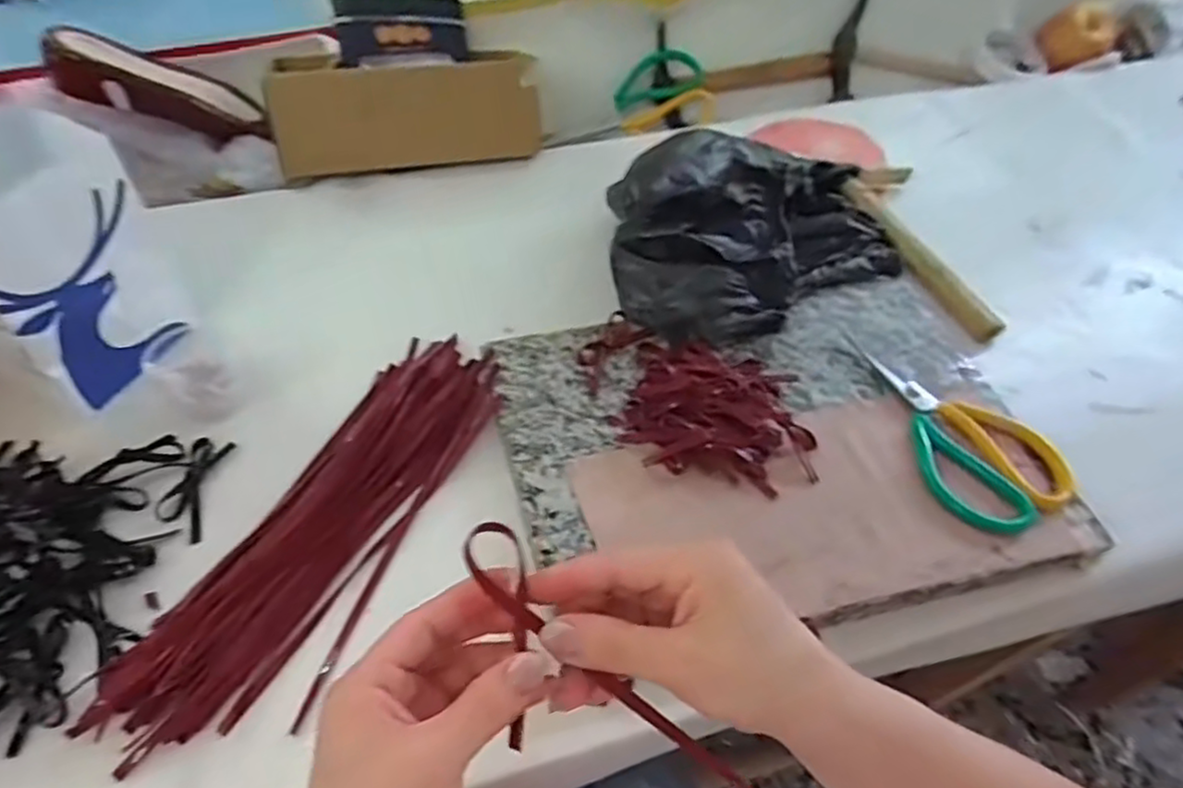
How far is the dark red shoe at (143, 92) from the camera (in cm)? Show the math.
Edge pixels: (41, 51), (270, 128)
Real size parallel to the image plane ≈ 24.2 cm
Size in pixels = sqrt((270 - 41)^2 + (128 - 51)^2) = 242 px
Focal length ≈ 710 px
Depth = focal length * real size / size in pixels = 710 * 24.2 / 242 = 71.0 cm
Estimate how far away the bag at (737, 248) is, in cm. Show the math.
Edge pixels: (610, 258), (902, 260)
Real size parallel to the image plane ≈ 25.1 cm
Size in pixels = sqrt((902 - 610)^2 + (260 - 258)^2) = 292 px
Depth = focal length * real size / size in pixels = 710 * 25.1 / 292 = 61.0 cm
